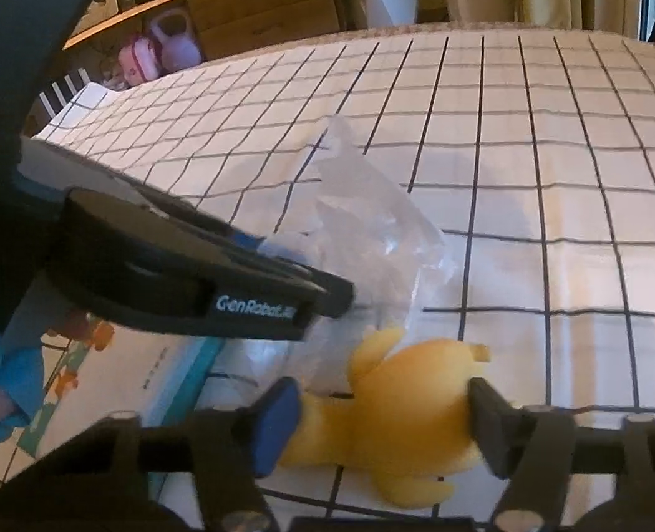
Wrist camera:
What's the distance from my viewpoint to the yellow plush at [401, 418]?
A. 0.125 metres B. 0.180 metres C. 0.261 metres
A
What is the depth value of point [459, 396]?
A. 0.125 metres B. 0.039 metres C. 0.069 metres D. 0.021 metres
A
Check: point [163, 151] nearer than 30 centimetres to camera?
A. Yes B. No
B
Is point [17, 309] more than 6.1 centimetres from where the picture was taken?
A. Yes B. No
A
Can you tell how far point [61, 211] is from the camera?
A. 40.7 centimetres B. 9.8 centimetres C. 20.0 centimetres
B
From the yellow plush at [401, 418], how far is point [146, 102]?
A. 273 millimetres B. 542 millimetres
B
